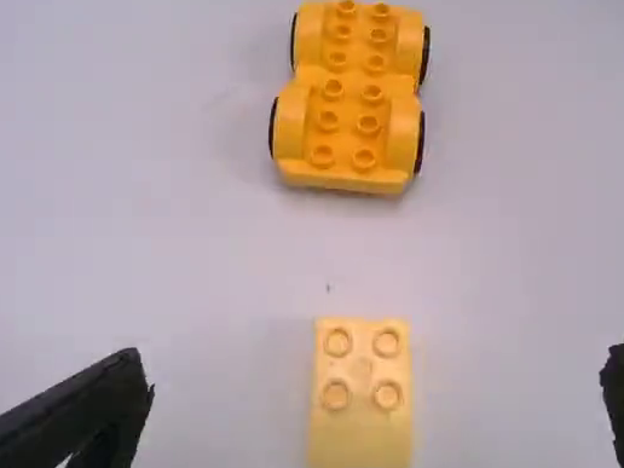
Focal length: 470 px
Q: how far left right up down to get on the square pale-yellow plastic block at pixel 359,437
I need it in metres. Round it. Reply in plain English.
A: Roughly 0.00 meters to the left and 0.05 meters down.
